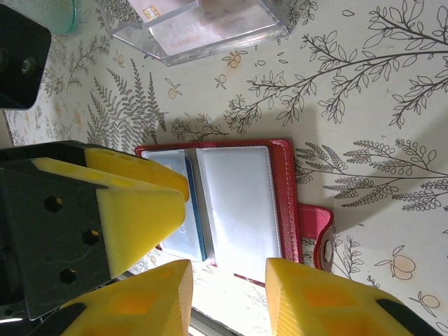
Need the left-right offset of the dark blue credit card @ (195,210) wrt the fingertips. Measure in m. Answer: 0.024 metres to the left.
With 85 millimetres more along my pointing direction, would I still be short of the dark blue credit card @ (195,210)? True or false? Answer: True.
